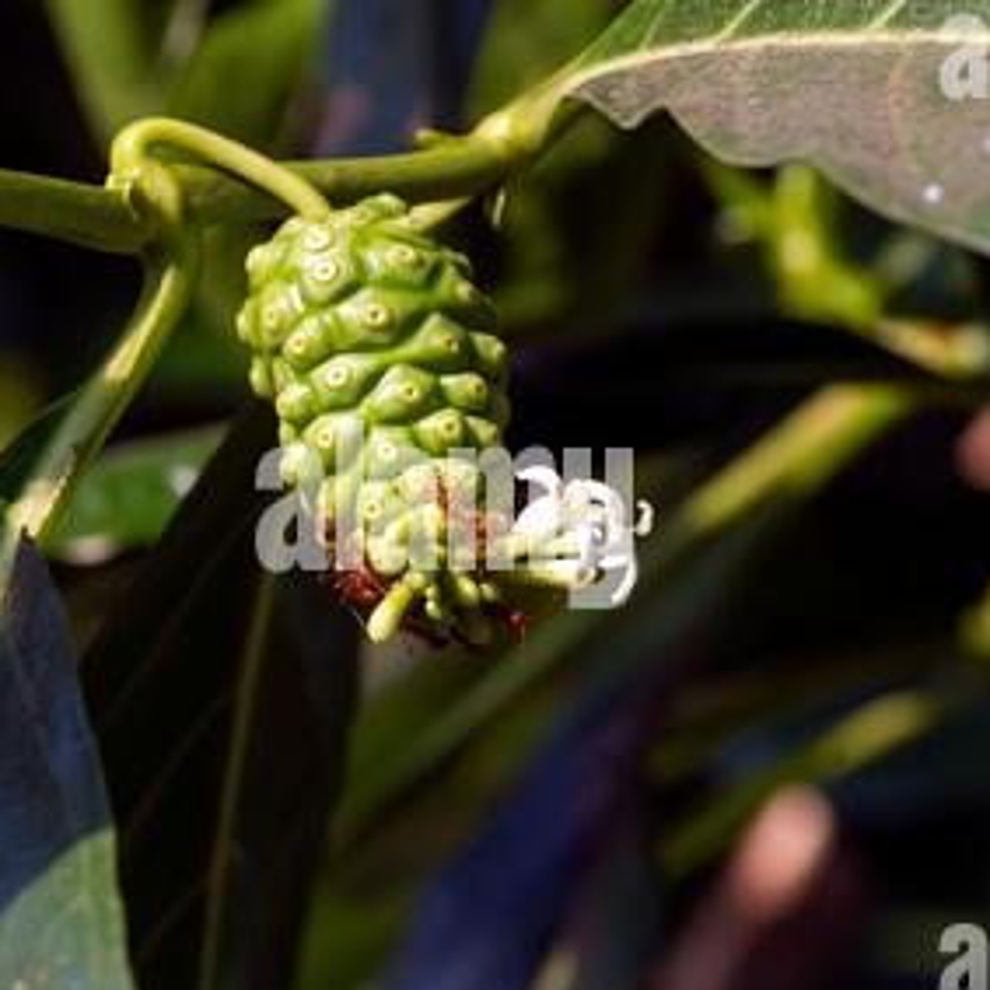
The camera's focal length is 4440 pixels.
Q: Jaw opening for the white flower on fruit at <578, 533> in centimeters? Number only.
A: 1.1
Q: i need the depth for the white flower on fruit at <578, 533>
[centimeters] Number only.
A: 45.0
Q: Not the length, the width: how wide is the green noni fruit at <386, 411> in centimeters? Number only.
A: 2.4
